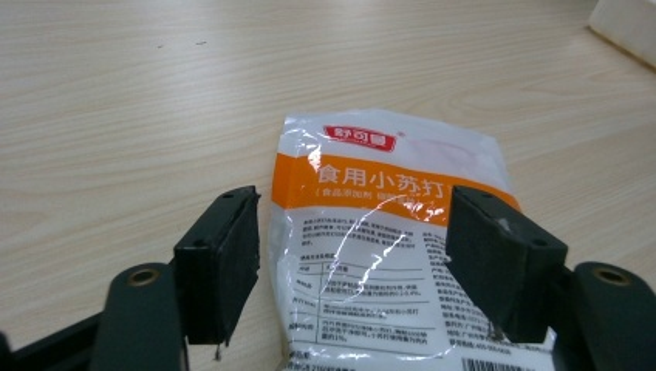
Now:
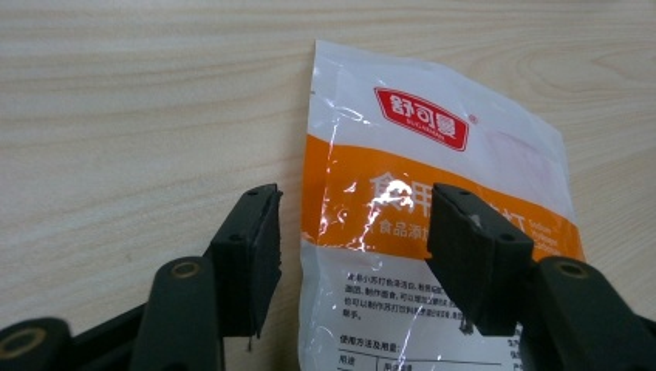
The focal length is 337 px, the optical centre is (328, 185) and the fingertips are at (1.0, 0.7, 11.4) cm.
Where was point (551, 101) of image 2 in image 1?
[484, 119]
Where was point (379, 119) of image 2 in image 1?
[326, 141]
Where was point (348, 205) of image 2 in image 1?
[305, 186]
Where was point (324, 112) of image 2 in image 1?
[289, 141]
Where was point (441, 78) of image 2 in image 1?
[375, 116]
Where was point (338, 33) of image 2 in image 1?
[305, 106]
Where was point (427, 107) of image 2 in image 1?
[363, 131]
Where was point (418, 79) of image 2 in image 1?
[357, 118]
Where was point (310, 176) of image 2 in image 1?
[278, 175]
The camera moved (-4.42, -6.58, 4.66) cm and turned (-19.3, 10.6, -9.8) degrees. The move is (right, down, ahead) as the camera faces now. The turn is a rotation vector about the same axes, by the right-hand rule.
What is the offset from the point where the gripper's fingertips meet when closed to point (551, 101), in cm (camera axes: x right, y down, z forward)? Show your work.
In image 1: (484, 119)
Lens distortion: small
Corrected for the turn = (484, 119) rotated by (19.3, -10.6, 9.8) degrees = (446, 23)
Parallax in x = 446 − 551 = -105 px
Pixels from centre = 446 − 328 = 118 px
Depth = (focal length × move right − pixels from centre × move ahead) ÷ parallax = (337 × (-4.42) − 118 × 4.66) ÷ (-105) = (-1489.54 − 549.88) ÷ (-105) = -2039.42 ÷ (-105) = 19.4 cm
Right of the camera ≈ 13.0 cm
Down from the camera ≈ -4.9 cm
From the fingertips = (right, down, depth) − fingertips = (13.0, -4.9, 19.4) − (1.0, 0.7, 11.4) = (12.0, -5.6, 8.0) cm
Is that point where the fingertips would close? no
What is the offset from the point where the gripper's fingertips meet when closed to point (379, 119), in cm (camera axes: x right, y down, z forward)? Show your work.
In image 1: (326, 141)
Lens distortion: small
Corrected for the turn = (326, 141) rotated by (19.3, -10.6, 9.8) degrees = (278, 8)
Parallax in y = 8 − 119 = -111 px
Pixels from centre = 8 − 185 = -177 px
Depth = (focal length × move down − pixels from centre × move ahead) ÷ parallax = (337 × (-6.58) − (-177) × 4.66) ÷ (-111) = (-2217.46 − (-824.82)) ÷ (-111) = -1392.64 ÷ (-111) = 12.5 cm
Right of the camera = (x − centre x) × depth ÷ focal length = (379 − 328) × 12.5 ÷ 337 = 1.9 cm
Down from the camera = (y − centre y) × depth ÷ focal length = (119 − 185) × 12.5 ÷ 337 = -2.4 cm
From the fingertips = (right, down, depth) − fingertips = (1.9, -2.4, 12.5) − (1.0, 0.7, 11.4) = (0.9, -3.1, 1.1) cm
Is that point where the fingertips would close? no
